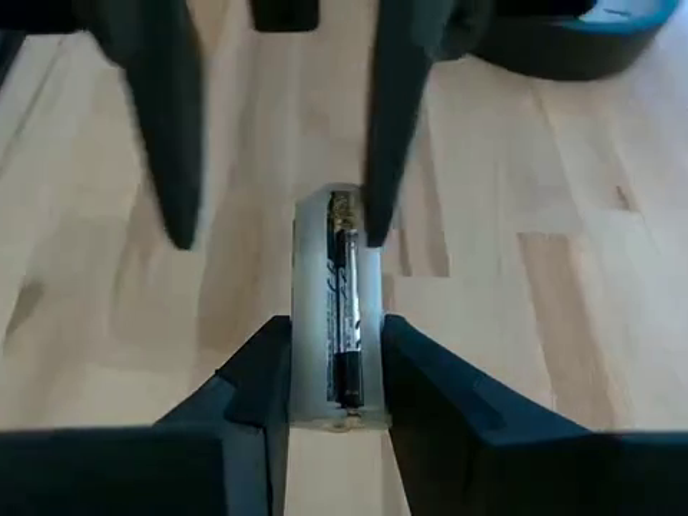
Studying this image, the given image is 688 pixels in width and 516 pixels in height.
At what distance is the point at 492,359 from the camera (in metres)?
0.239

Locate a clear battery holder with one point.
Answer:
[338, 307]

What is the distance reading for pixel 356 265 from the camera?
105mm

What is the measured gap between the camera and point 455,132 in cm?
31.3

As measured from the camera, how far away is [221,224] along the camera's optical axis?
24.8 centimetres

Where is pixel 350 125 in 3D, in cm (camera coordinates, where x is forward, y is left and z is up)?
(30.0, -0.3, 8.5)

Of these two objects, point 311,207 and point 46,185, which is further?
point 46,185

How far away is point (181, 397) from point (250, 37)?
0.828 ft

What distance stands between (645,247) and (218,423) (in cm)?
30.5

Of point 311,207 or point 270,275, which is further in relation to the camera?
point 270,275

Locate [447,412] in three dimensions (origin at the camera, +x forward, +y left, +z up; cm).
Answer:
(6.7, -1.5, -2.2)

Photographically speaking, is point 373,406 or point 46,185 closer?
point 373,406

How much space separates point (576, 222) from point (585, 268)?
0.032 meters

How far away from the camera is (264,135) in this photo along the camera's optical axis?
0.284 meters

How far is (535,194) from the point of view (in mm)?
298

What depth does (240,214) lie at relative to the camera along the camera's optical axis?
254 mm

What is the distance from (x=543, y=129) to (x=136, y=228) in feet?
0.888

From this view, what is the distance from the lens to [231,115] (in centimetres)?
28.8
